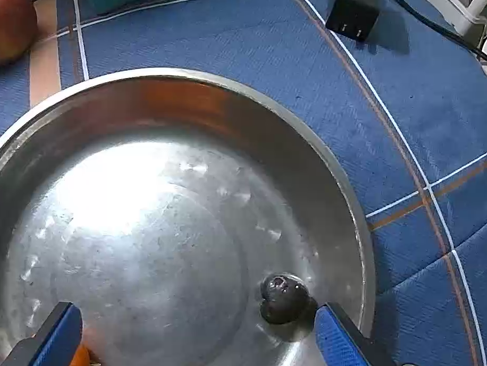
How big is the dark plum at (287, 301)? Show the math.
Physical size ≈ 2.5 cm
Edges: (287, 273), (287, 323)
Size in the image = 323 − 273 = 50 px
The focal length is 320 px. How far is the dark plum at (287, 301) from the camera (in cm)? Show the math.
Distance from the camera = focal length × physical size ÷ size in the image = 320 × 2.5 ÷ 50 = 16.0 cm
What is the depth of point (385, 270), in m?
0.167
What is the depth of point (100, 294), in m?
0.172
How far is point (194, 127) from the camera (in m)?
0.185
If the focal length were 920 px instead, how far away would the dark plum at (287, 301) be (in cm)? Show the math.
Distance from the camera = focal length × physical size ÷ size in the image = 920 × 2.5 ÷ 50 = 46.0 cm
